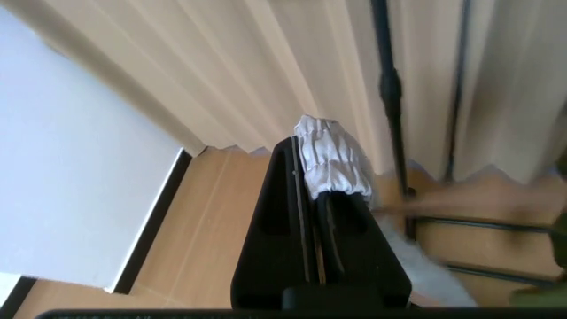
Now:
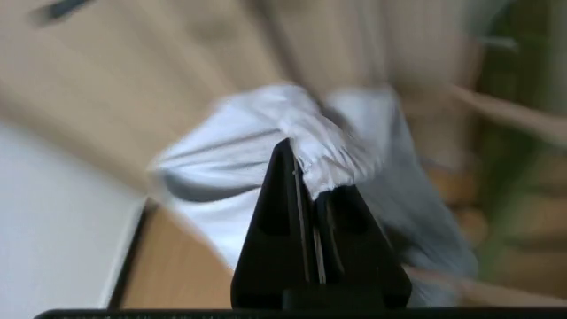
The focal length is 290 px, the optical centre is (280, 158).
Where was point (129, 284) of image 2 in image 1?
[161, 224]
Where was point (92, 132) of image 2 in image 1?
[147, 73]
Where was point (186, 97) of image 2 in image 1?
[247, 54]
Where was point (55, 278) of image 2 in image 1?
[98, 206]
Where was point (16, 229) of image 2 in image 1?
[70, 154]
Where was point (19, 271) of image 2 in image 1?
[69, 193]
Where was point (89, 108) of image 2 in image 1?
[148, 49]
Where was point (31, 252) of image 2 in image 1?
[80, 178]
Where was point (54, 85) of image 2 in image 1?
[117, 20]
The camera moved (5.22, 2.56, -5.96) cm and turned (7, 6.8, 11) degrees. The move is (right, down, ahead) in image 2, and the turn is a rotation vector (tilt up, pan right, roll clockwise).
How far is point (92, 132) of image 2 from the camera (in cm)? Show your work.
Match in image 1: (147, 73)
Lens distortion: small
Corrected for the turn = (147, 73) rotated by (-7, -6.8, -11) degrees = (95, 137)
Shift in y = 137 - 132 = 5 px, too small to triangulate
Estimated depth ≈ 120.4 cm
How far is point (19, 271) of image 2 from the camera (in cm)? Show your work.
Match in image 1: (69, 193)
Lens distortion: small
Corrected for the turn = (69, 193) rotated by (-7, -6.8, -11) degrees = (19, 284)
Shift in y = 284 - 271 = 13 px
Pixels from centre = 284 - 158 = 126 px
Depth = (focal length * move down - pixels from centre * move ahead) / shift = (290 * 2.56 - 126 * (-5.96)) / 13 = (742.4 - (-750.96)) / 13 = 1493.36 / 13 = 114.9 cm
